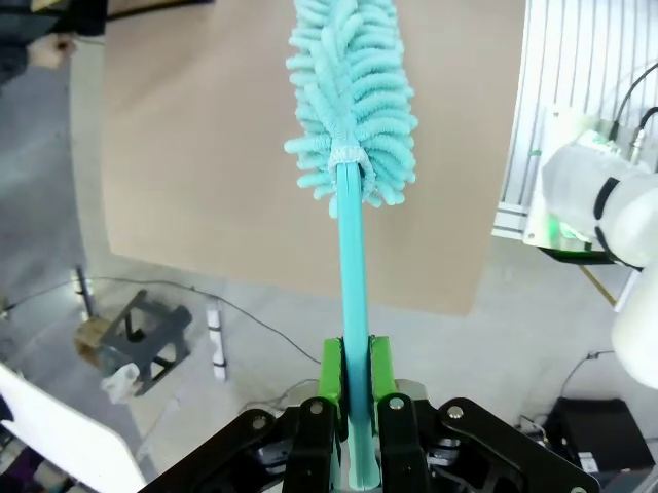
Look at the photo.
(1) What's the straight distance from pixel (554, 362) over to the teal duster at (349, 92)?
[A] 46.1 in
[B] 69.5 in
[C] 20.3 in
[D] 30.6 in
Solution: [B]
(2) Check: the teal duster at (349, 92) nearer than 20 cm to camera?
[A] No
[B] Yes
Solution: [B]
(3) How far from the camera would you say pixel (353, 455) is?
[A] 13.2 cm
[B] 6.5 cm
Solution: [A]
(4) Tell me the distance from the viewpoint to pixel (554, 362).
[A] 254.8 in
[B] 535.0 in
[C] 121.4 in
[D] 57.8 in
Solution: [D]
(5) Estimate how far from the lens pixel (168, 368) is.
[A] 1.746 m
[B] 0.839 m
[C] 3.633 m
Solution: [A]
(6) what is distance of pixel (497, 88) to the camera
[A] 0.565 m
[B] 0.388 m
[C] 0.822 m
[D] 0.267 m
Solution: [B]
